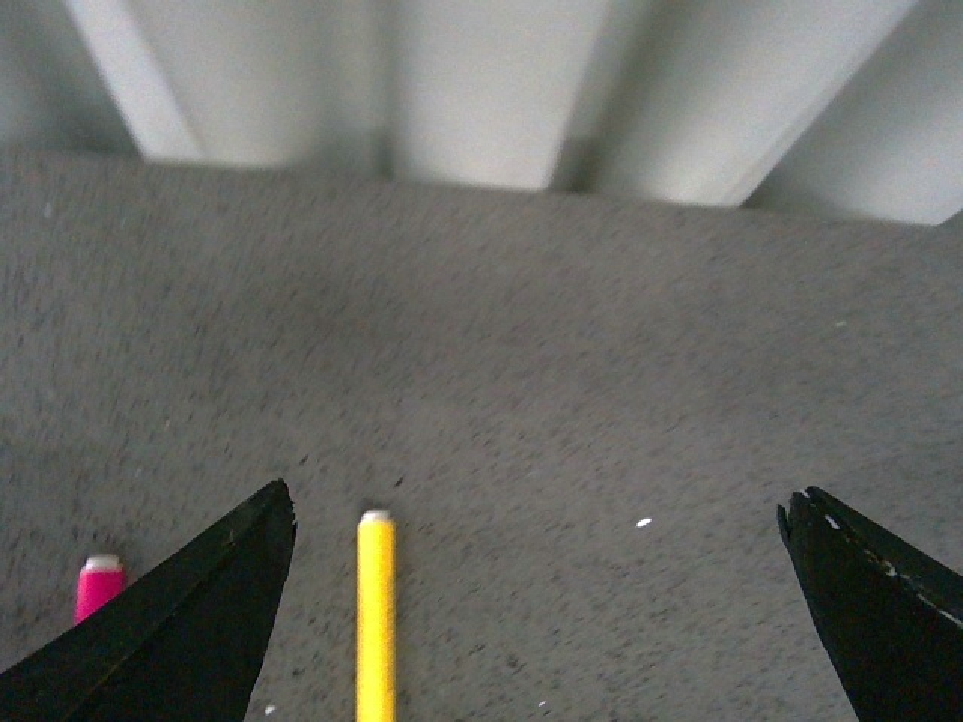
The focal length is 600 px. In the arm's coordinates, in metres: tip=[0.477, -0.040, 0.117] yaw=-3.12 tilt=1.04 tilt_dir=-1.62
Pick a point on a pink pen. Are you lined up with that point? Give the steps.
Pink pen: pixel (101, 579)
Spot straight below the gripper: (443, 627)
Gap right in the picture ≈ -0.154 m
Gap up in the picture ≈ 0.015 m
Picture right, in the arm's axes = (cos(yaw), sin(yaw)) = (cos(-3.12), sin(-3.12)) = (-1.000, -0.022)
Picture up, in the arm's axes = (-sin(yaw), cos(yaw)) = (0.022, -1.000)
Move = gap right * picture right + gap up * picture up = -0.154 * (-1.000, -0.022) + 0.015 * (0.022, -1.000) = (0.154, -0.012) m
Goal = tip + move = (0.477, -0.040) + (0.154, -0.012) = (0.631, -0.052) m
Length of the move = sqrt(0.154^2 + (-0.012)^2) = 0.154 m
Lined up (within 0.02 m)? 0.154 >= 0.02, so no
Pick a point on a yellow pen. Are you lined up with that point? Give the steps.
Yellow pen: pixel (376, 527)
Spot straight below the gripper: (443, 627)
Gap right in the picture ≈ -0.035 m
Gap up in the picture ≈ 0.045 m
Picture right, in the arm's axes = (cos(yaw), sin(yaw)) = (cos(-3.12), sin(-3.12)) = (-1.000, -0.022)
Picture up, in the arm's axes = (-sin(yaw), cos(yaw)) = (0.022, -1.000)
Move = gap right * picture right + gap up * picture up = -0.035 * (-1.000, -0.022) + 0.045 * (0.022, -1.000) = (0.036, -0.044) m
Goal = tip + move = (0.477, -0.040) + (0.036, -0.044) = (0.513, -0.084) m
Length of the move = sqrt(0.036^2 + (-0.044)^2) = 0.057 m
Lined up (within 0.02 m)? 0.057 >= 0.02, so no
